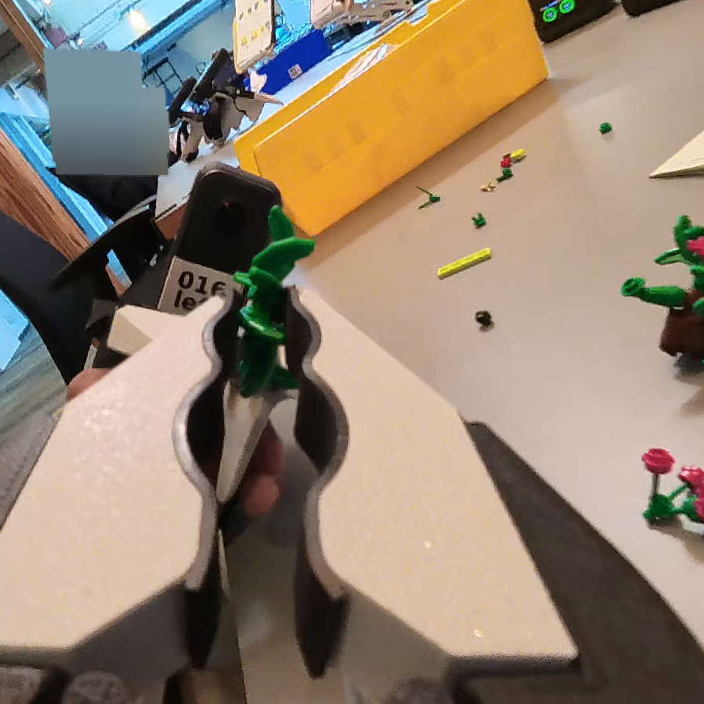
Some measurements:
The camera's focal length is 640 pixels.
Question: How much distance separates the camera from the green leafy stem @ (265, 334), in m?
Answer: 0.145 metres

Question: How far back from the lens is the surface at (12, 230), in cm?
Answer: 138.7 centimetres

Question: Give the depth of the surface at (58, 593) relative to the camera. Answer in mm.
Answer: 65 millimetres

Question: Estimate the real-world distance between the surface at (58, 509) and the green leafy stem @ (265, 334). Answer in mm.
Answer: 76 millimetres

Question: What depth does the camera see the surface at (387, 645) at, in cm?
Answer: 6.9 centimetres

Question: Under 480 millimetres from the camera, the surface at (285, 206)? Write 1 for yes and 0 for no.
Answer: 0

